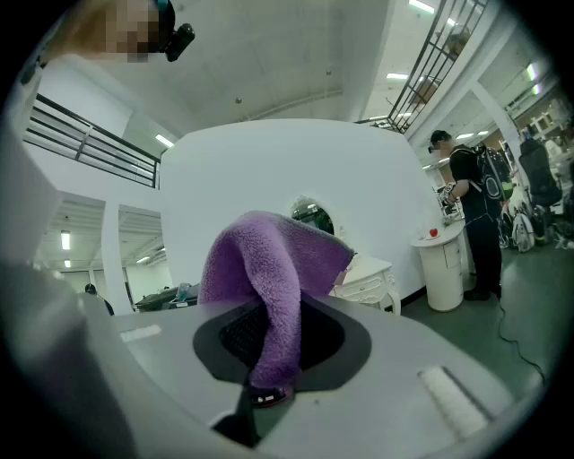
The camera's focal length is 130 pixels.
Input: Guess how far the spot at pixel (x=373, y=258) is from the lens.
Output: Approximately 1167 millimetres.
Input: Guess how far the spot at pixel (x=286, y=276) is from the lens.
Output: Approximately 90 millimetres.
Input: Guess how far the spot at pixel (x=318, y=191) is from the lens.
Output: Approximately 1431 millimetres.
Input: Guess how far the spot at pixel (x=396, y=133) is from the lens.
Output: Approximately 1371 millimetres.
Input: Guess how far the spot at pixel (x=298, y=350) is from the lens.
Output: Approximately 77 millimetres.
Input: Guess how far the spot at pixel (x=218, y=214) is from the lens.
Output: Approximately 1630 millimetres.
